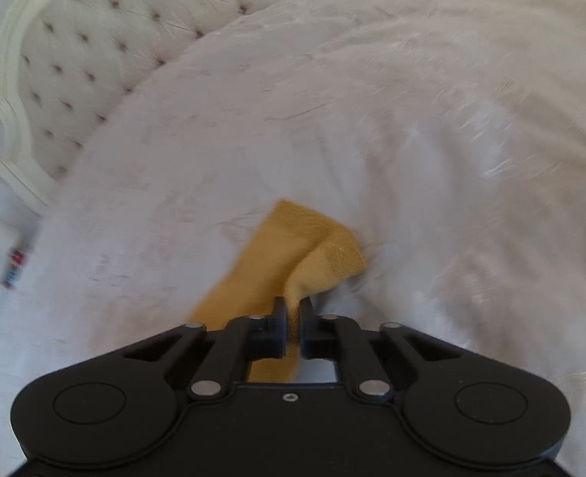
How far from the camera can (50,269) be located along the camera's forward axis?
21.04 inches

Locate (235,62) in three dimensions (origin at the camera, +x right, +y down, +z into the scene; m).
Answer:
(-0.102, -0.314, 0.433)

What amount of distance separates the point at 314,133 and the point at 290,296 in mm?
147

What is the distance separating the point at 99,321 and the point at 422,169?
0.345m

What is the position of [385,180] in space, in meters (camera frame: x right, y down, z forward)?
(0.054, -0.034, 0.160)

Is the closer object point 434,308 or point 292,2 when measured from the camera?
point 434,308

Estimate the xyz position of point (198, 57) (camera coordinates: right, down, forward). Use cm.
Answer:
(-20.7, -39.5, 51.0)

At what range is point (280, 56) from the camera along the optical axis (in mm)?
367

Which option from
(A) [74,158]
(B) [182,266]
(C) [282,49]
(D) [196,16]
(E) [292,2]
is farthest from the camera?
(A) [74,158]

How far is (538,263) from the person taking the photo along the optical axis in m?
0.090

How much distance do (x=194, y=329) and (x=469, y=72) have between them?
0.250 meters

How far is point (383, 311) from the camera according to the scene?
12.3 centimetres

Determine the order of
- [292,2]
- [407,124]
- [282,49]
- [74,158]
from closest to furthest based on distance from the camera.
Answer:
1. [407,124]
2. [282,49]
3. [292,2]
4. [74,158]

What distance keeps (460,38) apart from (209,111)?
358 mm

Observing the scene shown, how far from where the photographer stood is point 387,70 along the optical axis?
0.220 m

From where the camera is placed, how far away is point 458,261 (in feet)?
0.375

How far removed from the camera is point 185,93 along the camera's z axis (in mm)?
477

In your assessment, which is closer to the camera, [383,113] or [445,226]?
[445,226]

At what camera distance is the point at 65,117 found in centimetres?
72.3

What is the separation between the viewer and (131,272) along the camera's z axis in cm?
27.5

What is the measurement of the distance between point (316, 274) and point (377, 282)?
0.098 ft

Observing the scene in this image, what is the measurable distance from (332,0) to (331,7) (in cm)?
4.8

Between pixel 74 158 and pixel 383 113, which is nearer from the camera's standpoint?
pixel 383 113
